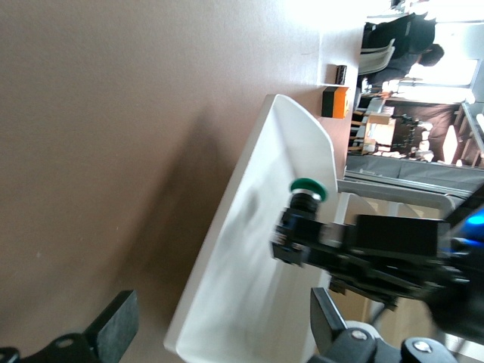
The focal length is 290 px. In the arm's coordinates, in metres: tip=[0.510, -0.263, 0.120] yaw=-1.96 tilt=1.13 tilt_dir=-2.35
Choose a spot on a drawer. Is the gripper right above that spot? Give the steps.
Drawer: pixel (264, 227)
Where the gripper would land: (79, 238)
Gap right in the picture ≈ 0.187 m
Gap up in the picture ≈ -0.081 m (as if seen from straight overhead; perspective puts the point's pixel above the landing spot)
Picture right, in the arm's axes = (cos(yaw), sin(yaw)) = (cos(-1.96), sin(-1.96)) = (-0.379, -0.925)
Picture up, in the arm's axes = (-sin(yaw), cos(yaw)) = (0.925, -0.379)
Move = gap right · picture right + gap up · picture up = 0.187 · (-0.379, -0.925) + (-0.081) · (0.925, -0.379) = (-0.146, -0.142) m
New position = tip + move = (0.510, -0.263) + (-0.146, -0.142) = (0.364, -0.405) m
Distance to move = √((-0.146)² + (-0.142)²) = 0.204 m
Lined up (within 0.02 m)? 0.204 ≥ 0.02, so no
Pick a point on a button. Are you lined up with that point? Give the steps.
Button: pixel (302, 183)
Where the gripper would land: (79, 238)
Gap right in the picture ≈ 0.206 m
Gap up in the picture ≈ -0.020 m (as if seen from straight overhead; perspective puts the point's pixel above the landing spot)
Picture right, in the arm's axes = (cos(yaw), sin(yaw)) = (cos(-1.96), sin(-1.96)) = (-0.379, -0.925)
Picture up, in the arm's axes = (-sin(yaw), cos(yaw)) = (0.925, -0.379)
Move = gap right · picture right + gap up · picture up = 0.206 · (-0.379, -0.925) + (-0.020) · (0.925, -0.379) = (-0.097, -0.183) m
New position = tip + move = (0.510, -0.263) + (-0.097, -0.183) = (0.413, -0.446) m
Distance to move = √((-0.097)² + (-0.183)²) = 0.207 m
Lined up (within 0.02 m)? 0.207 ≥ 0.02, so no
